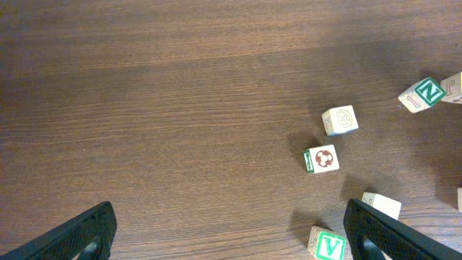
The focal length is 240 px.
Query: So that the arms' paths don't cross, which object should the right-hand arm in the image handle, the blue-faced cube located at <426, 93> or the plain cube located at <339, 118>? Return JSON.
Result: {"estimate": "the blue-faced cube"}
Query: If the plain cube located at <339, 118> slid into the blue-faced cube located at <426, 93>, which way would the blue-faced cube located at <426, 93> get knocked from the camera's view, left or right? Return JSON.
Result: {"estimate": "right"}
